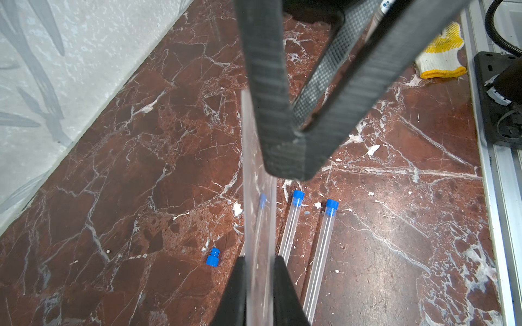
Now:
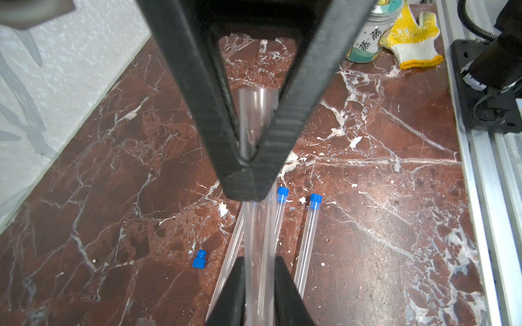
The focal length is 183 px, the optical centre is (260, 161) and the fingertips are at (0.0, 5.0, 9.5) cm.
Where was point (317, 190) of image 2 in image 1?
[333, 195]
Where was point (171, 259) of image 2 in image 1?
[184, 255]
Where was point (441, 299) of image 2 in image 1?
[457, 315]
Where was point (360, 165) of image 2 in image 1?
[378, 173]
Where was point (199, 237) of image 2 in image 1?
[213, 234]
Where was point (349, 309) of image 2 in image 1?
[363, 319]
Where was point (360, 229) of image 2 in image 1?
[376, 238]
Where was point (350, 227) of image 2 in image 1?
[365, 236]
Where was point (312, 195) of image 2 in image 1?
[328, 201]
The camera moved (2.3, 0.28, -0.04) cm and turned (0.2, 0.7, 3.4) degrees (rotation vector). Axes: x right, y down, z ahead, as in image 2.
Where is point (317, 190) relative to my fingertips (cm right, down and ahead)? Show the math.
Same point in image 1: (333, 195)
Lens distortion: small
With the camera's turn undone = (333, 195) rotated by (-0.2, -0.7, -3.4) degrees = (332, 191)
Parallax in x = 332 − 317 = 15 px
Pixels from centre = 332 − 260 = 72 px
Depth = (focal length × move right − pixels from centre × move ahead) ÷ parallax = (183 × 2.3 − 72 × (-0.04)) ÷ 15 = (420.9 − (-2.88)) ÷ 15 = 423.78 ÷ 15 = 28.3 cm
Right of the camera ≈ 8.9 cm
Down from the camera ≈ 4.1 cm
From the fingertips = (right, down, depth) − fingertips = (8.9, 4.1, 28.3) − (0.0, 5.0, 9.5) = (8.9, -0.9, 18.8) cm
Between the fingers? no
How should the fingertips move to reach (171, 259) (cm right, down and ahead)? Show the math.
Same point in image 1: (184, 255)
Lens distortion: small
With the camera's turn undone = (184, 255) rotated by (-0.2, -0.7, -3.4) degrees = (187, 261)
Parallax in x = 187 − 171 = 16 px
Pixels from centre = 187 − 260 = -73 px
Depth = (focal length × move right − pixels from centre × move ahead) ÷ parallax = (183 × 2.3 − (-73) × (-0.04)) ÷ 16 = (420.9 − 2.92) ÷ 16 = 417.98 ÷ 16 = 26.1 cm
Right of the camera ≈ -12.8 cm
Down from the camera ≈ 13.1 cm
From the fingertips = (right, down, depth) − fingertips = (-12.8, 13.1, 26.1) − (0.0, 5.0, 9.5) = (-12.8, 8.1, 16.6) cm
Between the fingers? no
